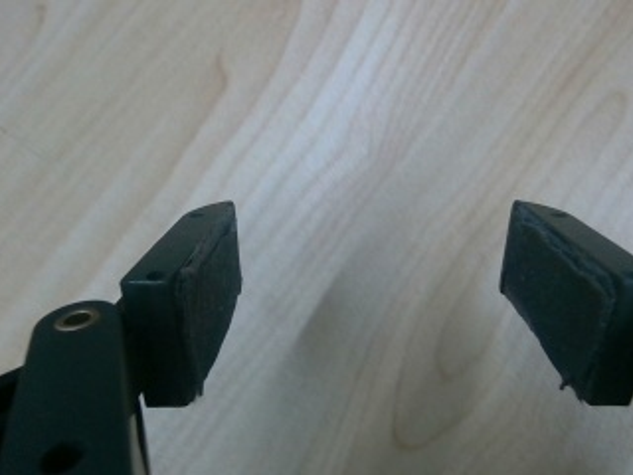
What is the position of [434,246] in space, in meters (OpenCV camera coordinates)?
(0.036, 0.003, 0.129)

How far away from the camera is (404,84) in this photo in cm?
14.9

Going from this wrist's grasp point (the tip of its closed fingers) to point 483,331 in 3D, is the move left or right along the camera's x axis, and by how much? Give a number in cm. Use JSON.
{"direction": "right", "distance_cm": 3.1}

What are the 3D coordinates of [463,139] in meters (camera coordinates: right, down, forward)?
(0.048, -0.032, 0.138)

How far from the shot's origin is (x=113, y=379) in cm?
5.9

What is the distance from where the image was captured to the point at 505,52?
14.5 centimetres

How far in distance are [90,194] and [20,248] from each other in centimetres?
3.0

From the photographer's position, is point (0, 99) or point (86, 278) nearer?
point (86, 278)

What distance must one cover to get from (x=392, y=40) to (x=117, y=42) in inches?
4.48

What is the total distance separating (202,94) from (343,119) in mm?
56

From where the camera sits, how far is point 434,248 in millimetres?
128

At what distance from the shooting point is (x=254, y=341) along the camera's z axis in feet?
0.43

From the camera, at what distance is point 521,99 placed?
138mm

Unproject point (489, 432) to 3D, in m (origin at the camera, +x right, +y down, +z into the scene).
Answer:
(0.046, 0.051, 0.110)

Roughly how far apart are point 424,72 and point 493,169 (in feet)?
0.14

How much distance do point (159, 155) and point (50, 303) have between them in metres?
0.06

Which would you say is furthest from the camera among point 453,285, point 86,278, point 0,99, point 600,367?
point 0,99

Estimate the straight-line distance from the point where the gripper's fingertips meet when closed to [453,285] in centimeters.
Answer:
3.0

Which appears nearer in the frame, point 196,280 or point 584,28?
point 196,280

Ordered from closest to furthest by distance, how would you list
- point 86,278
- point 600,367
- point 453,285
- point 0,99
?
point 600,367
point 453,285
point 86,278
point 0,99

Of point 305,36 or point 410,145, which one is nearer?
point 410,145

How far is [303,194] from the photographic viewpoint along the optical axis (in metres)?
0.14

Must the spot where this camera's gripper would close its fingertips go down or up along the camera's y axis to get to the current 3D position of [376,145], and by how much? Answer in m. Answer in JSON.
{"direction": "up", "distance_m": 0.033}

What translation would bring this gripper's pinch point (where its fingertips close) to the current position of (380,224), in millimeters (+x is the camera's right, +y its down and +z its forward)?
(4, -6, 23)

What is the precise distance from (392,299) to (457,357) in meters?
0.02

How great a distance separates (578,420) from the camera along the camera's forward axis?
0.347 ft

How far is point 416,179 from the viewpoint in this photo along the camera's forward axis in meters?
0.14
